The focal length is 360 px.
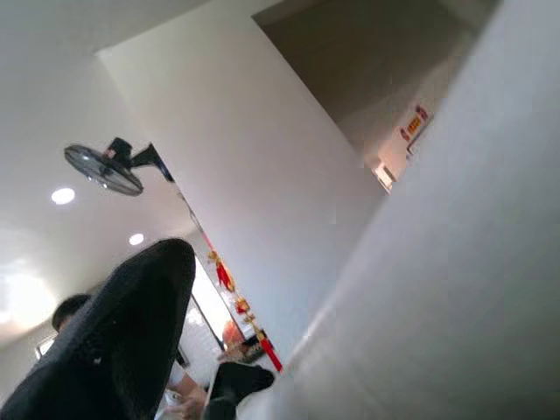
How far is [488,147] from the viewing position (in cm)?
13.7

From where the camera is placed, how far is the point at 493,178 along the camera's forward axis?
132 mm

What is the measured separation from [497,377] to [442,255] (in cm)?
4.4

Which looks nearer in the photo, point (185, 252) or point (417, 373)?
point (185, 252)

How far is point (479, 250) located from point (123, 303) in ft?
0.391

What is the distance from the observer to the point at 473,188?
0.136m

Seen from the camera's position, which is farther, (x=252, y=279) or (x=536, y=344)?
(x=252, y=279)

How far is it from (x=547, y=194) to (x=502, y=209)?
0.014 m

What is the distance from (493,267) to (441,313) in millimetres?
25

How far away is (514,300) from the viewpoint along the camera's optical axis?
0.120 meters

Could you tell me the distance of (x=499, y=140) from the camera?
5.34 inches

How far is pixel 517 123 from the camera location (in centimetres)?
13.4

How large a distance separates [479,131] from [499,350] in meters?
0.082

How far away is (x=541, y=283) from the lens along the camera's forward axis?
0.117 metres

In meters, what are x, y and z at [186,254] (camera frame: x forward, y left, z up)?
(0.092, 0.025, -0.012)

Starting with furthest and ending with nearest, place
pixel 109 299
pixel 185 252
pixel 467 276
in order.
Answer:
pixel 467 276
pixel 185 252
pixel 109 299

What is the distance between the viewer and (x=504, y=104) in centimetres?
14.2

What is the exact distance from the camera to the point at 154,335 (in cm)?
7.2

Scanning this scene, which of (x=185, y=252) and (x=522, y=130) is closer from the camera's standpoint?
(x=185, y=252)

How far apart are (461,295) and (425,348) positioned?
2.4 centimetres

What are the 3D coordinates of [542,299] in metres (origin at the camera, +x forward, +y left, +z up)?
(0.116, -0.085, -0.031)

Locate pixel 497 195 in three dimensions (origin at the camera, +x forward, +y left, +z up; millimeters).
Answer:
(129, -78, 4)

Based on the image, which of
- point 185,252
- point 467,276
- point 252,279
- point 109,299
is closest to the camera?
point 109,299
